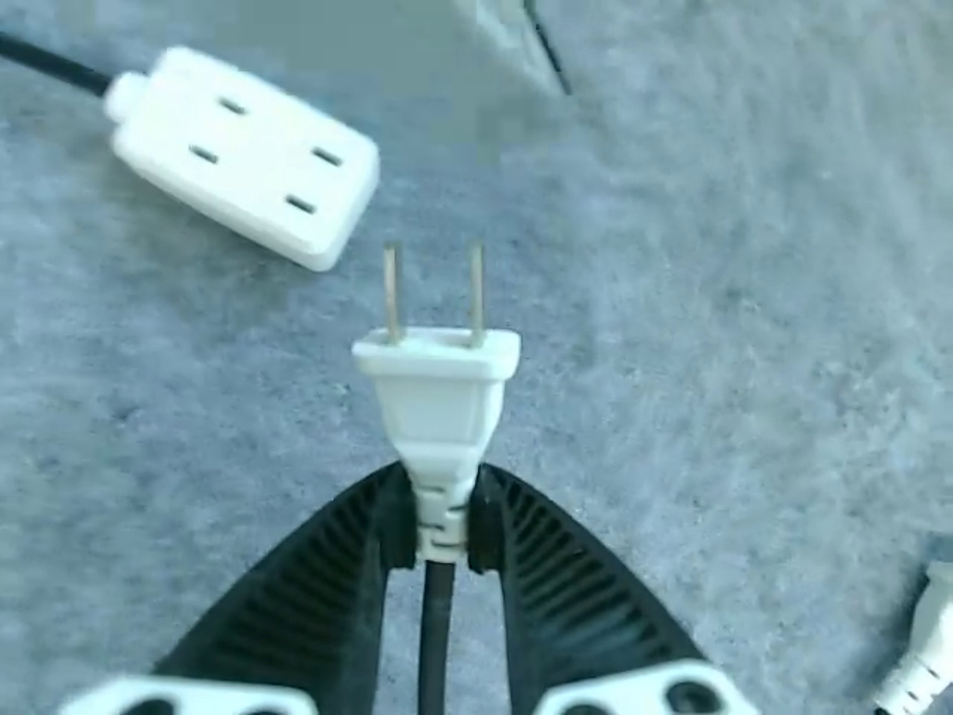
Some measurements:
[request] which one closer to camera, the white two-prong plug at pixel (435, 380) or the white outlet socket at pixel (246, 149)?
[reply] the white two-prong plug
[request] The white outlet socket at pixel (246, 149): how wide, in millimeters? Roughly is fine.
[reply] 31 millimeters
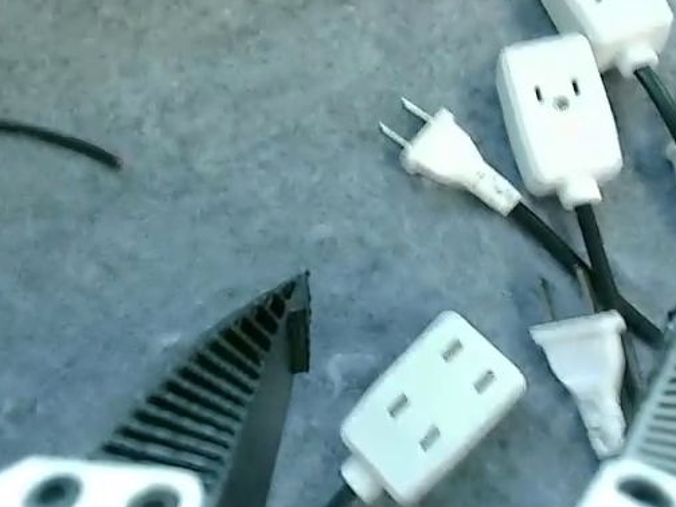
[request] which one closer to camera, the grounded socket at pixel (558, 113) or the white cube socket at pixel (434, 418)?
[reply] the white cube socket
